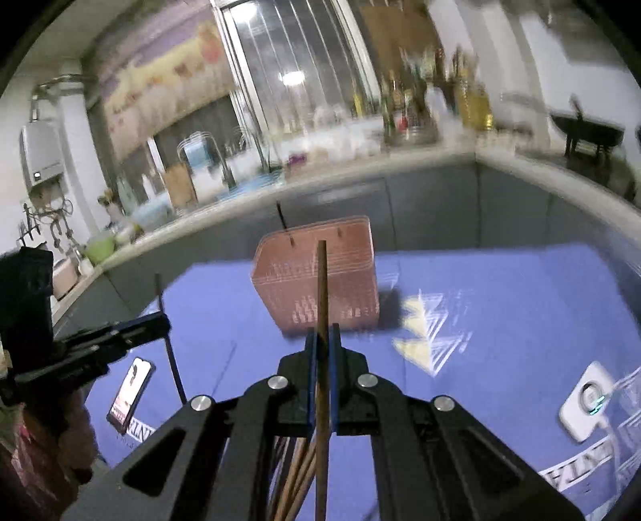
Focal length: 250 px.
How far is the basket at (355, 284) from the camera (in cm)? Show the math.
Physical size: about 15.8 cm
Opposite edges: (253, 284), (374, 271)
Size in the image = sqrt((374 - 253)^2 + (284 - 271)^2) = 122 px
Depth = focal length * physical size / size in the image = 250 * 15.8 / 122 = 32.4 cm
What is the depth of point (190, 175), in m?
1.24
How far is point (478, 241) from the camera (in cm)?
88.7
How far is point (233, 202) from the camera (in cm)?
83.0
